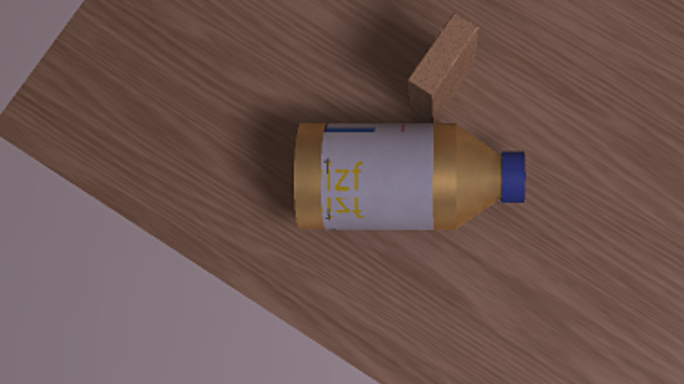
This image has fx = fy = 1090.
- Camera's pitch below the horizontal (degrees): 80°
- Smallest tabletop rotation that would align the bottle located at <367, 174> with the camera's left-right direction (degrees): 1°
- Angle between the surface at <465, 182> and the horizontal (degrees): 38°
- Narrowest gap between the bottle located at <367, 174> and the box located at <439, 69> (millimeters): 6 mm
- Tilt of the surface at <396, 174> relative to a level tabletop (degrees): 8°
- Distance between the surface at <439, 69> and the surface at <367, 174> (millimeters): 71 mm
